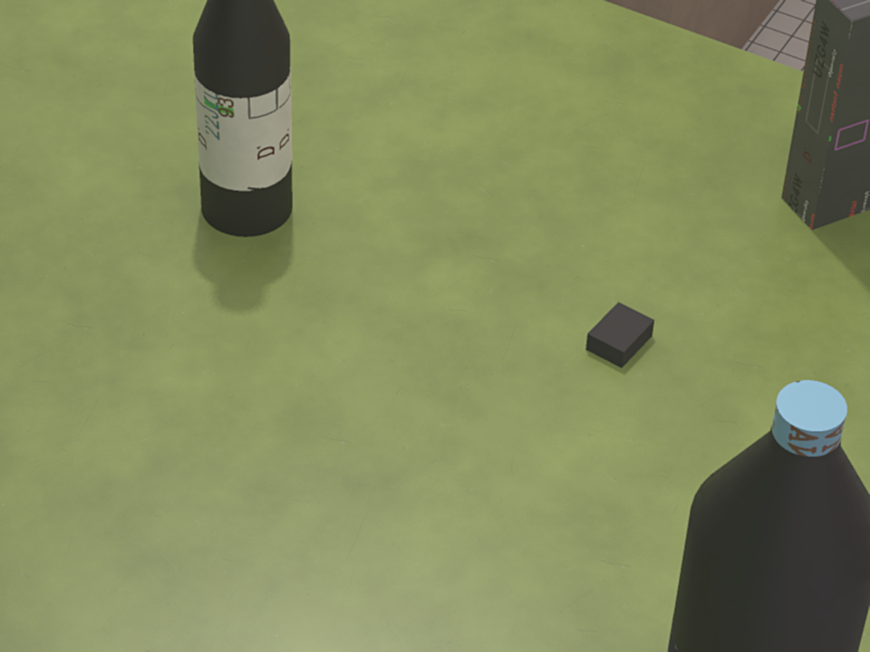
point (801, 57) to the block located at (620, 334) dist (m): 1.30
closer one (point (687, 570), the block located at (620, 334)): point (687, 570)
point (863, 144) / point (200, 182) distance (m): 0.43
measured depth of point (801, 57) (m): 2.70
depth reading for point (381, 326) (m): 1.49
